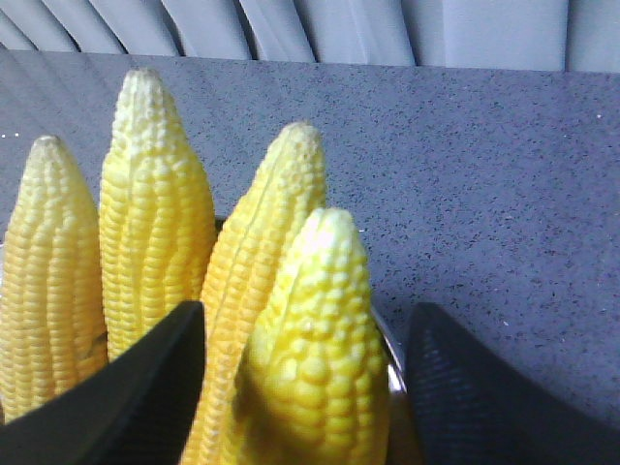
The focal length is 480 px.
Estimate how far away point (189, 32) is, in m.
0.620
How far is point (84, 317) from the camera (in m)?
0.200
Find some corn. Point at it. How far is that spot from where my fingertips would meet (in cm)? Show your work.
Where the fingertips would meet: pixel (310, 339), depth ≈ 12.0 cm
Corn: pixel (158, 217), depth ≈ 17.4 cm
Forward = object depth - fingertip depth = 17.4 - 12.0 = 5.4 cm
Right of the fingertips ≈ -5.5 cm
Down from the fingertips ≈ -3.1 cm
Total distance = √(forward² + right² + down²) = √(5.4² + (-5.5)² + (-3.1)²) = 8.3 cm
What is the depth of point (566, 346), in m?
0.273
